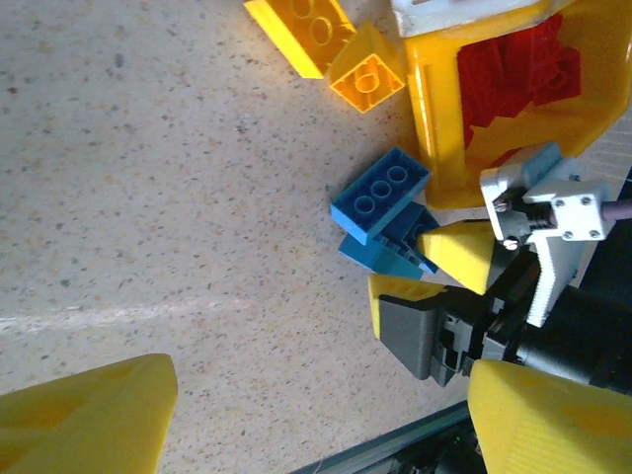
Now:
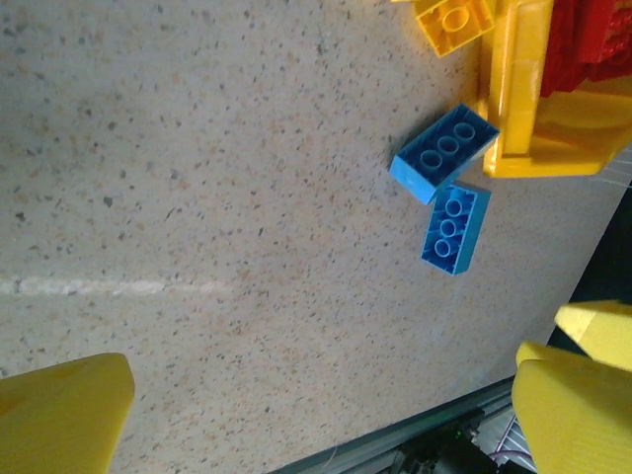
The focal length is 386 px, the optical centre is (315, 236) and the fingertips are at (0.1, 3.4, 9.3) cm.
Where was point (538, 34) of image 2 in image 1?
[450, 84]
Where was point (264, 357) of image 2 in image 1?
[231, 389]
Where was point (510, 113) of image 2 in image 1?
[439, 153]
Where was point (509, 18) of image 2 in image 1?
[418, 76]
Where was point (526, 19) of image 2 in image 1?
[435, 74]
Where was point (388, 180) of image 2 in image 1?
[332, 223]
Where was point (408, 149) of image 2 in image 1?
[344, 196]
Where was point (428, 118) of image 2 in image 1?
[365, 163]
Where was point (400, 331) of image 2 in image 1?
[373, 351]
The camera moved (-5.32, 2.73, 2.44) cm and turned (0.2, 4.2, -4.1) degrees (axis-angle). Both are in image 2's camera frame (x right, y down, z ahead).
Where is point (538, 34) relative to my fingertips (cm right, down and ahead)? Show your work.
Same point in image 1: (450, 84)
Lens distortion: small
Without the rotation = (450, 84) rotated by (-0.2, -4.2, 4.1) degrees = (429, 98)
Shift in x = 429 - 538 = -109 px
Pixels from centre = 429 - 315 = 114 px
Depth = (focal length * move right - pixels from centre * move ahead) / shift = (386 * (-5.32) - 114 * 2.44) / (-109) = (-2053.52 - 278.16) / (-109) = -2331.68 / (-109) = 21.4 cm
Right of the camera ≈ 12.5 cm
Down from the camera ≈ -11.4 cm
Offset = (right, down, depth) - fingertips = (12.5, -11.4, 21.4) - (0.1, 3.4, 9.3) = (12.4, -14.8, 12.1) cm
Is that point where the fingertips would close? no
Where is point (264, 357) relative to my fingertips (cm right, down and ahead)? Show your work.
Same point in image 1: (231, 389)
Lens distortion: small
Without the rotation = (231, 389) rotated by (-0.2, -4.2, 4.1) degrees = (190, 386)
Shift in x = 190 - 264 = -74 px
Pixels from centre = 190 - 315 = -125 px
Depth = (focal length * move right - pixels from centre * move ahead) / shift = (386 * (-5.32) - (-125) * 2.44) / (-74) = (-2053.52 - (-305)) / (-74) = -1748.52 / (-74) = 23.6 cm
Right of the camera = (x - centre x) * depth / focal length = (264 - 315) * 23.6 / 386 = -3.1 cm
Down from the camera = (y - centre y) * depth / focal length = (357 - 236) * 23.6 / 386 = 7.4 cm
Offset = (right, down, depth) - fingertips = (-3.1, 7.4, 23.6) - (0.1, 3.4, 9.3) = (-3.2, 4.0, 14.3) cm
Is that point where the fingertips would close? no
